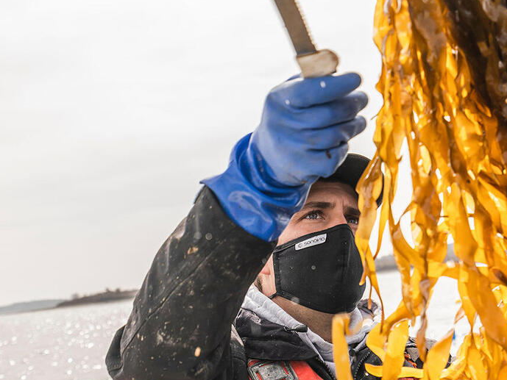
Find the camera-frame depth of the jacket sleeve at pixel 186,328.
1004 mm
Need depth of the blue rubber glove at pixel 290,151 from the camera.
892 mm
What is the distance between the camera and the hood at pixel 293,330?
1309 mm
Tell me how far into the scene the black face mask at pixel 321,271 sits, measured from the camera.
1358 mm
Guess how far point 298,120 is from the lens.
865 mm
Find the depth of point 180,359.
1019 mm
